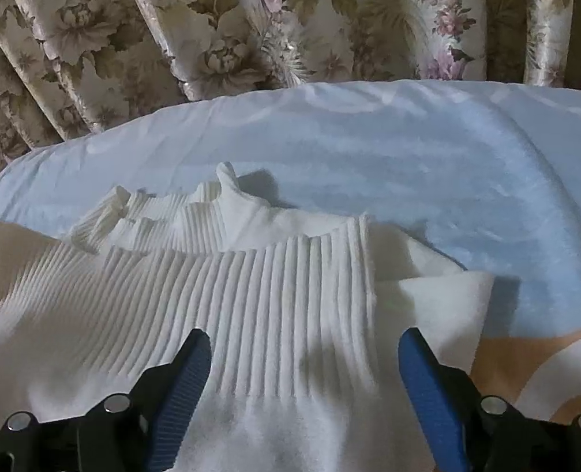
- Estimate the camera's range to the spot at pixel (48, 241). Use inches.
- Roughly 10.2 inches
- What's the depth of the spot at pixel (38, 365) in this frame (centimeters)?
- Roughly 17.2 centimeters
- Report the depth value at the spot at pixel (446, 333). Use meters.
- Roughly 0.132 meters
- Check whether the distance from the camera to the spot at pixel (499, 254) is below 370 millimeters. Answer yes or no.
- Yes
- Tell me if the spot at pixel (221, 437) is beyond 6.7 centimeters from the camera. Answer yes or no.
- Yes
